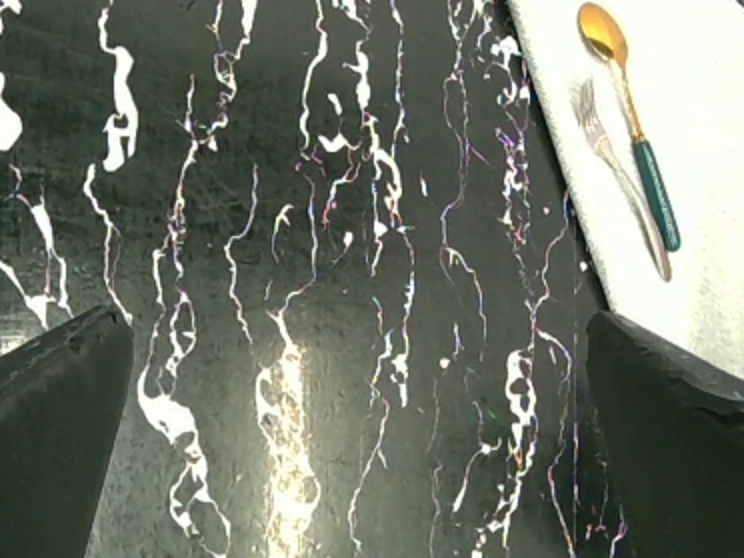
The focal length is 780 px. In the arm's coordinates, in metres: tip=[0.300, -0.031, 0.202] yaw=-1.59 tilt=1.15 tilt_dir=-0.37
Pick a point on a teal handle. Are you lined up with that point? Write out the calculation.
Teal handle: at (653, 181)
Spot straight below the gripper: (58, 333)
Error right in the image ≈ 0.391 m
Error up in the image ≈ 0.116 m
Image right, in the arm's axes = (cos(yaw), sin(yaw)) = (cos(-1.59), sin(-1.59)) = (-0.019, -1.000)
Image up, in the arm's axes = (-sin(yaw), cos(yaw)) = (1.000, -0.019)
Move = error right * image right + error up * image up = 0.391 * (-0.019, -1.000) + 0.116 * (1.000, -0.019) = (0.109, -0.393) m
Target = tip + move = (0.300, -0.031) + (0.109, -0.393) = (0.409, -0.424) m
Length of the move = sqrt(0.109^2 + (-0.393)^2) = 0.408 m
Lined up (within 0.02 m)? 0.408 >= 0.02, so no
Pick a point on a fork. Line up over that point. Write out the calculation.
Fork: at (585, 105)
Spot straight below the gripper: (58, 333)
Error right in the image ≈ 0.323 m
Error up in the image ≈ 0.157 m
Image right, in the arm's axes = (cos(yaw), sin(yaw)) = (cos(-1.59), sin(-1.59)) = (-0.019, -1.000)
Image up, in the arm's axes = (-sin(yaw), cos(yaw)) = (1.000, -0.019)
Move = error right * image right + error up * image up = 0.323 * (-0.019, -1.000) + 0.157 * (1.000, -0.019) = (0.151, -0.326) m
Target = tip + move = (0.300, -0.031) + (0.151, -0.326) = (0.451, -0.357) m
Length of the move = sqrt(0.151^2 + (-0.326)^2) = 0.359 m
Lined up to begin with (within 0.02 m)? 0.359 >= 0.02, so no
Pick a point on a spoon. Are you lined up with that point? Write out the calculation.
Spoon: at (599, 27)
Spot straight below the gripper: (58, 333)
Error right in the image ≈ 0.336 m
Error up in the image ≈ 0.214 m
Image right, in the arm's axes = (cos(yaw), sin(yaw)) = (cos(-1.59), sin(-1.59)) = (-0.019, -1.000)
Image up, in the arm's axes = (-sin(yaw), cos(yaw)) = (1.000, -0.019)
Move = error right * image right + error up * image up = 0.336 * (-0.019, -1.000) + 0.214 * (1.000, -0.019) = (0.208, -0.340) m
Target = tip + move = (0.300, -0.031) + (0.208, -0.340) = (0.508, -0.371) m
Length of the move = sqrt(0.208^2 + (-0.340)^2) = 0.399 m
Lined up (within 0.02 m)? 0.399 >= 0.02, so no
